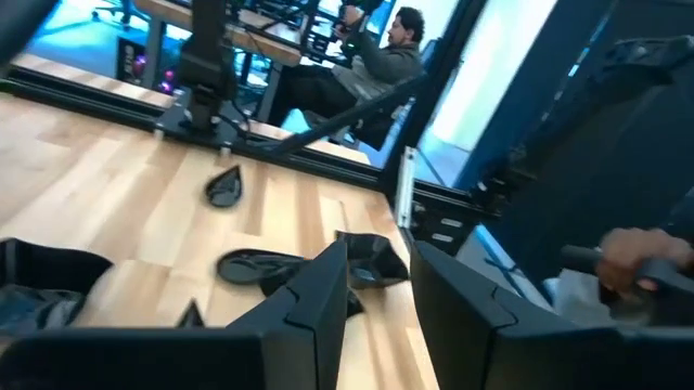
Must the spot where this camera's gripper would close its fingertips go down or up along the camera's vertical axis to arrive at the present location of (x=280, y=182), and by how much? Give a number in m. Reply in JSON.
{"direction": "up", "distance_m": 0.046}

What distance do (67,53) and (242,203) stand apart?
3308 millimetres

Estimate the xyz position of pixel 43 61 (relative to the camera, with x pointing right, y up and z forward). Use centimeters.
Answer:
(-57.7, 26.0, 65.7)

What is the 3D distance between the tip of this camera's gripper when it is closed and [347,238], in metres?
0.374

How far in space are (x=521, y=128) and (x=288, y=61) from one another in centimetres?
189.4

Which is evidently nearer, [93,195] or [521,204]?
[93,195]

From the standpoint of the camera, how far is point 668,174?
1782mm

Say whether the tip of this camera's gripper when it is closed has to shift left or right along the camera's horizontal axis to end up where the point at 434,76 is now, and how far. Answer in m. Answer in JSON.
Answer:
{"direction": "right", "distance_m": 0.136}

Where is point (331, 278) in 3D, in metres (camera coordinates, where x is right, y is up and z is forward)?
(-0.004, -0.018, 0.079)

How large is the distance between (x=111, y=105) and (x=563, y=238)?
246.6cm

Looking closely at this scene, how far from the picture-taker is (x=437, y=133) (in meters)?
4.203

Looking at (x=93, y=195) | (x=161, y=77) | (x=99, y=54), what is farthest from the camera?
(x=99, y=54)

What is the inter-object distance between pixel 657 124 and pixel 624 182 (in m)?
0.338

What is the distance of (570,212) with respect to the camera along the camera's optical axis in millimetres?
2212

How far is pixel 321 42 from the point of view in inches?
79.35

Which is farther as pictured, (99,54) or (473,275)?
(99,54)

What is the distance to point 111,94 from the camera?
59.9 centimetres

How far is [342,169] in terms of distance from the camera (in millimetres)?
698

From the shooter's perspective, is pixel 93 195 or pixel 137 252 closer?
pixel 137 252

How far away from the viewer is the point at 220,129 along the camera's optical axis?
24.36 inches

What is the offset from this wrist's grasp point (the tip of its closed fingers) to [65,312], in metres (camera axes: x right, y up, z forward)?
(-0.242, -0.074, 0.174)

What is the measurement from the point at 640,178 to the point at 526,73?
118.7 cm

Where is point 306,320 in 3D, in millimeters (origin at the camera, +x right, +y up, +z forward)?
(-7, -21, 61)

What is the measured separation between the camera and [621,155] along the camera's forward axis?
1.983 metres

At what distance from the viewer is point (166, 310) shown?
32.0 cm

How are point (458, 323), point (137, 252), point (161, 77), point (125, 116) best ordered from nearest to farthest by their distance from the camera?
point (458, 323) < point (137, 252) < point (125, 116) < point (161, 77)

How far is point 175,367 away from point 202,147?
2.018 feet
